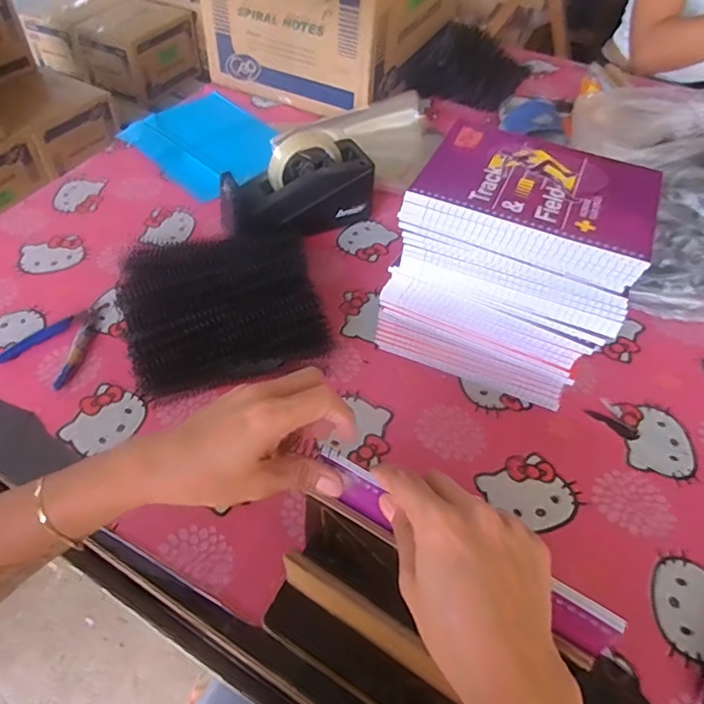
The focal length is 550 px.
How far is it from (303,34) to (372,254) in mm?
441

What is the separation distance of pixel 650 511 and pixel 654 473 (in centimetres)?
4.4

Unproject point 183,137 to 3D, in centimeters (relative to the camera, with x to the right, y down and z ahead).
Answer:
(-28.0, -35.7, 87.1)

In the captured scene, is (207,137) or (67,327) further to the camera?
(207,137)

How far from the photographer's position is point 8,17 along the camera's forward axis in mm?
1929

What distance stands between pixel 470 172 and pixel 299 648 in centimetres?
42.3

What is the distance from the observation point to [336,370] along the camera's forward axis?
610 mm

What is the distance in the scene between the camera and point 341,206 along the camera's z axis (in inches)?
28.86

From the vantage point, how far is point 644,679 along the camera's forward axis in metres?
0.450

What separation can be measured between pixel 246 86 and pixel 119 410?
0.708m

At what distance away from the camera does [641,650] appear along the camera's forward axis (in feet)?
1.514

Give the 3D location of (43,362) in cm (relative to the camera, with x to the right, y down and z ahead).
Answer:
(-34.4, 1.2, 59.3)

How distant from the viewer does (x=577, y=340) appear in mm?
502

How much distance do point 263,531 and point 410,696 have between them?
0.553 ft

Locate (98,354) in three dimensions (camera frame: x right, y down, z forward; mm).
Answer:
(-285, 2, 599)

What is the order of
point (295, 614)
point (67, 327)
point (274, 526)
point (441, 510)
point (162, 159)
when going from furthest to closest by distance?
point (162, 159), point (67, 327), point (274, 526), point (295, 614), point (441, 510)

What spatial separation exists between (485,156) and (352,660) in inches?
17.38

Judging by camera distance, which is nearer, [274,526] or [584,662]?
[584,662]

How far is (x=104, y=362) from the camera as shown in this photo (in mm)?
593

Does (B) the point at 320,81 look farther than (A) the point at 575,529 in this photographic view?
Yes

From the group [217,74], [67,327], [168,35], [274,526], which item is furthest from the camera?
[168,35]

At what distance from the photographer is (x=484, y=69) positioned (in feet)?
3.364

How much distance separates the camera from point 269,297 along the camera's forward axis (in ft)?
1.951
